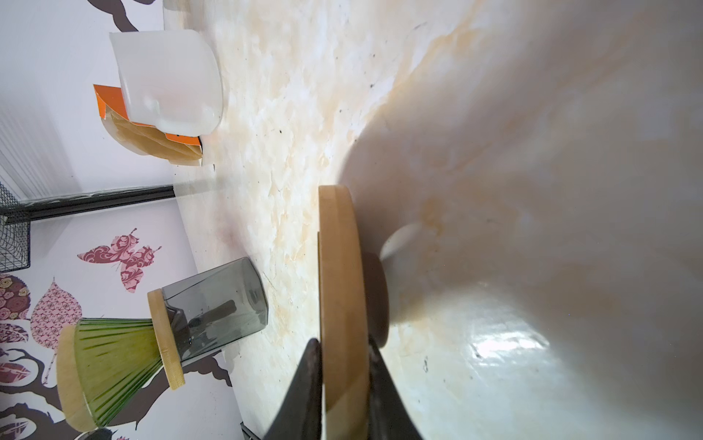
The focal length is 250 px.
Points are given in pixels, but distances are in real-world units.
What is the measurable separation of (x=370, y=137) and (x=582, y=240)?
0.282 feet

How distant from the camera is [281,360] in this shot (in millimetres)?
305

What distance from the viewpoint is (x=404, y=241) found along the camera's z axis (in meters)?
0.119

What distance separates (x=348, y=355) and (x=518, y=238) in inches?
2.58

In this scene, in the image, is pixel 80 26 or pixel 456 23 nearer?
pixel 456 23

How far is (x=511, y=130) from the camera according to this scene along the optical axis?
7.8 centimetres

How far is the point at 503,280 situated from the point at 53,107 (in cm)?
83.3

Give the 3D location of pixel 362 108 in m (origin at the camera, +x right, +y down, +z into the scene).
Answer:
(0.010, -0.047, 0.123)

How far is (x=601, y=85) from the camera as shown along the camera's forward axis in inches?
2.41

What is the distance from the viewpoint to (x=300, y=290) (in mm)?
223

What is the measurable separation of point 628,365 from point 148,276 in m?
0.977

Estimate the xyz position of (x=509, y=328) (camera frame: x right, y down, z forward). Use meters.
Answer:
(0.061, 0.041, 0.090)

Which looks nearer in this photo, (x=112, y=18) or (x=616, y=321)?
(x=616, y=321)

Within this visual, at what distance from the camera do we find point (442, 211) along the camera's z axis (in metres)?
0.101

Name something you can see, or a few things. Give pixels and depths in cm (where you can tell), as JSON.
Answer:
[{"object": "green ribbed dripper", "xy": [114, 358], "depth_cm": 21.6}, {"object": "round wooden ring", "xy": [339, 267]}, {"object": "grey glass carafe", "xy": [217, 301]}, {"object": "frosted plastic cover", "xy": [167, 80], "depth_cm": 24.1}]

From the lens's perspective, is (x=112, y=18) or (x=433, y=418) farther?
(x=112, y=18)

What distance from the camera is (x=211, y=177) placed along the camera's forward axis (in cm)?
39.4

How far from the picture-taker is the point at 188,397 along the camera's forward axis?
0.684 meters
